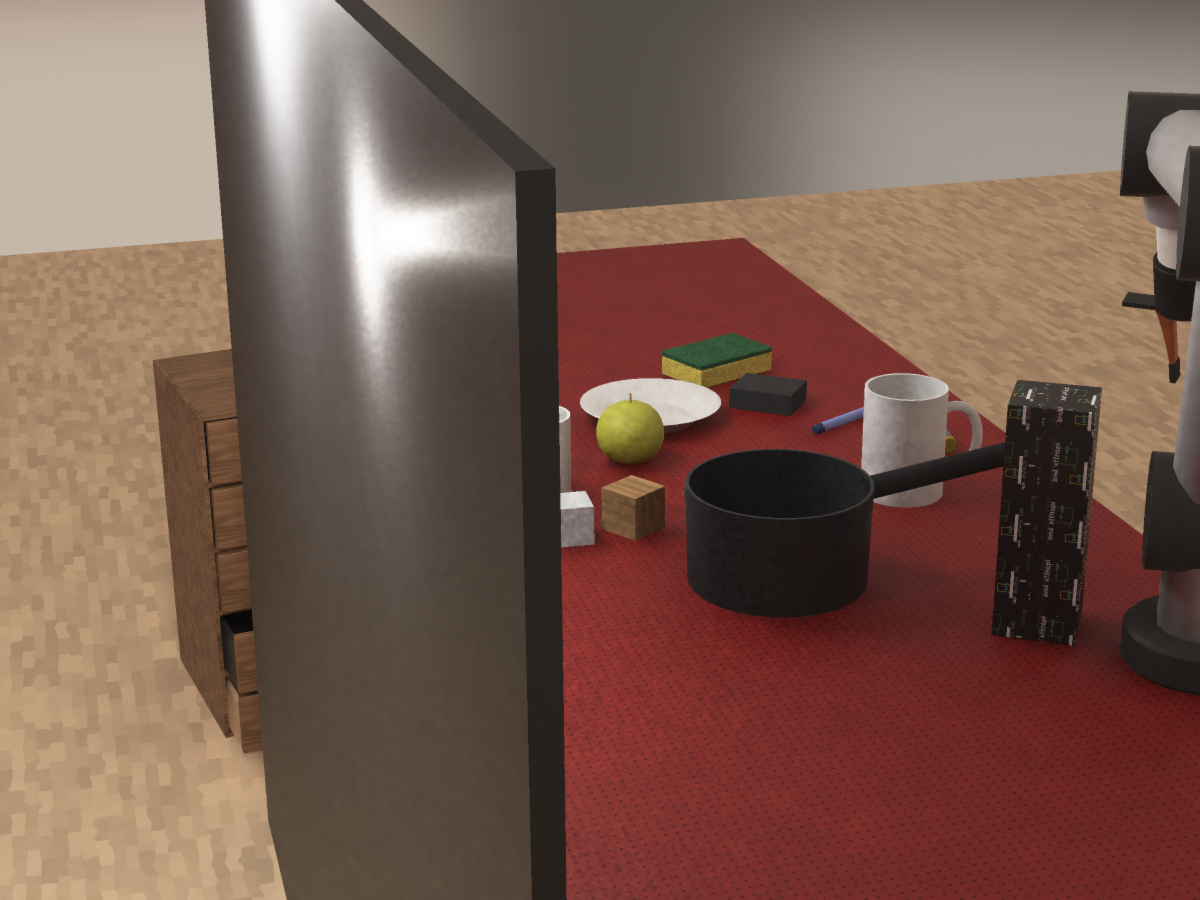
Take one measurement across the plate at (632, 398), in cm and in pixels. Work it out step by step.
Physical size ~ 14.5 cm
Opposite edges: (589, 390), (710, 414)
Size in pixels = sqrt((710 - 589)**2 + (414 - 390)**2) = 123 px
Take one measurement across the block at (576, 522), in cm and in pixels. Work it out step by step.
Physical size ~ 5.1 cm
Opposite edges: (576, 492), (577, 545)
Size in pixels = sqrt((577 - 576)**2 + (545 - 492)**2) = 53 px
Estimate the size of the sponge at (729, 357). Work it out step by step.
Physical size ~ 13.3 cm
Opposite edges: (663, 374), (771, 347)
Size in pixels = sqrt((771 - 663)**2 + (374 - 347)**2) = 111 px
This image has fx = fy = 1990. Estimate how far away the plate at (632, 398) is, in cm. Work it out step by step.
Depth = focal length * physical size / size in pixels = 1990 * 14.5 / 123 = 234.6 cm
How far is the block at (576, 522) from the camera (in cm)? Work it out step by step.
Depth = focal length * physical size / size in pixels = 1990 * 5.1 / 53 = 191.5 cm
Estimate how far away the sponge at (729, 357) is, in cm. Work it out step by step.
Depth = focal length * physical size / size in pixels = 1990 * 13.3 / 111 = 238.4 cm
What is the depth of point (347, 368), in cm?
162.2
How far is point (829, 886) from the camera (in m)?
1.359
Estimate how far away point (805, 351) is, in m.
2.446
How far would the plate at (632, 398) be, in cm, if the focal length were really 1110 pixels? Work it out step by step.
Depth = focal length * physical size / size in pixels = 1110 * 14.5 / 123 = 130.9 cm
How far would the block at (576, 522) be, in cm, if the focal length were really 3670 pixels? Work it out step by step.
Depth = focal length * physical size / size in pixels = 3670 * 5.1 / 53 = 353.2 cm
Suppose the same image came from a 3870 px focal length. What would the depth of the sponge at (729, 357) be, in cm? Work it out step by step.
Depth = focal length * physical size / size in pixels = 3870 * 13.3 / 111 = 463.7 cm
